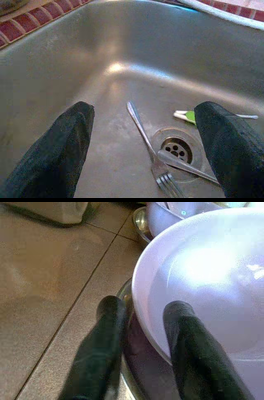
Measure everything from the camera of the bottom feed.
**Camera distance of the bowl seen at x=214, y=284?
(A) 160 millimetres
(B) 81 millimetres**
A

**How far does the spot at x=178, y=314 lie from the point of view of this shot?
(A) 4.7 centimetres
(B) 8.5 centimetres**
B

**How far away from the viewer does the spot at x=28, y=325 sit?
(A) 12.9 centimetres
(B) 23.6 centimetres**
A

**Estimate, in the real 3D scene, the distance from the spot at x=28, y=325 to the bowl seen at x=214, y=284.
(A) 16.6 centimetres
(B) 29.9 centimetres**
A

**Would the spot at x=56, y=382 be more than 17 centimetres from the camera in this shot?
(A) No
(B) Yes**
A

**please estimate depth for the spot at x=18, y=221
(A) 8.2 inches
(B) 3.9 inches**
A

